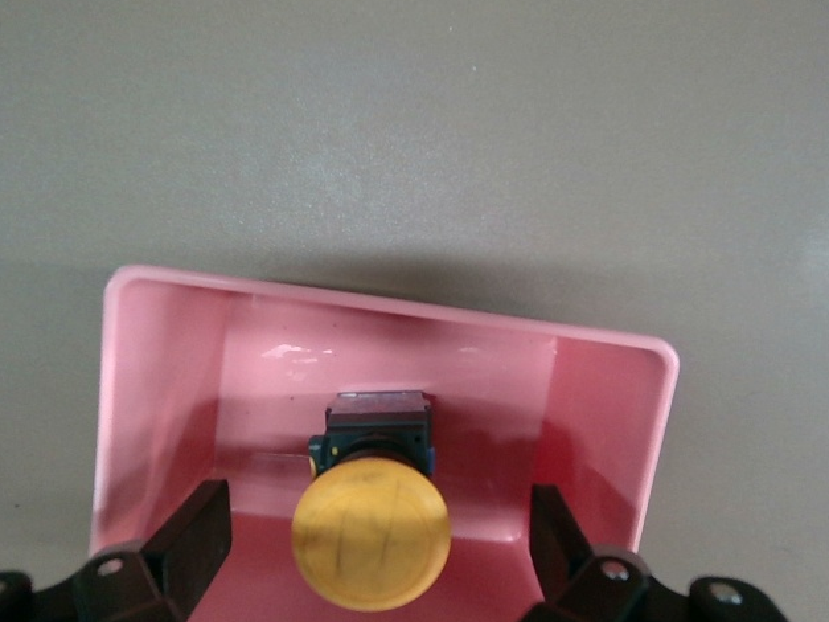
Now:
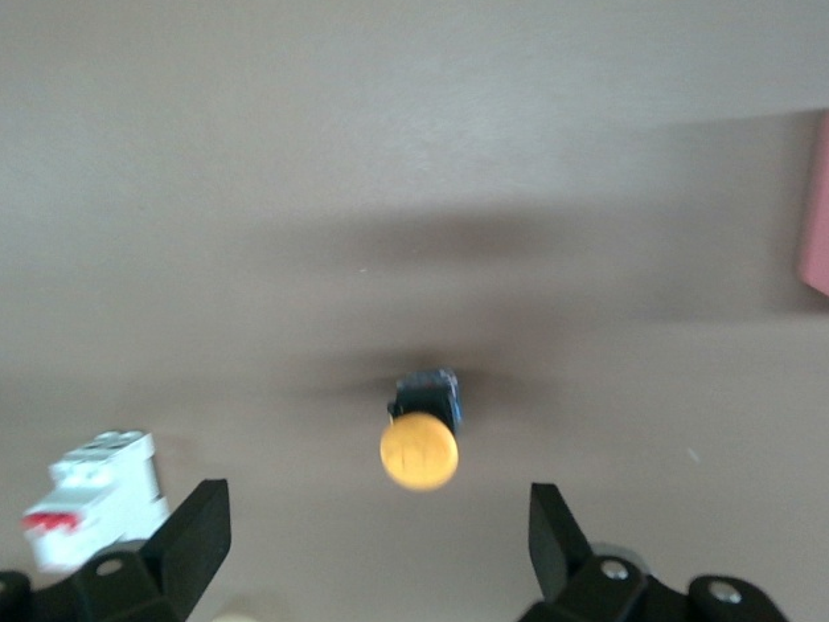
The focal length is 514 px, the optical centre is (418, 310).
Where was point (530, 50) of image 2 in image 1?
out of view
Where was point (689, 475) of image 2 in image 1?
out of view
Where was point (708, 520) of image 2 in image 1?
out of view
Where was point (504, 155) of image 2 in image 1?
out of view
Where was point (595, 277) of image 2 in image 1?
out of view
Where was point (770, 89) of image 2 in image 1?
[163, 246]
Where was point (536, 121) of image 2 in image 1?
out of view
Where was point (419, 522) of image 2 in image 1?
out of view
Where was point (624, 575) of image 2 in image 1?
on the gripper
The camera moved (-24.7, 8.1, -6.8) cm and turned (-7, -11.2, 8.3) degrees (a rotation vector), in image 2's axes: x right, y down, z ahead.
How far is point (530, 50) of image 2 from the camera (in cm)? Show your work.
Match in image 1: out of view, so can't triangulate
Depth ≈ 27.6 cm
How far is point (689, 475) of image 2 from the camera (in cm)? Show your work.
Match in image 1: out of view, so can't triangulate
Depth ≈ 32.9 cm
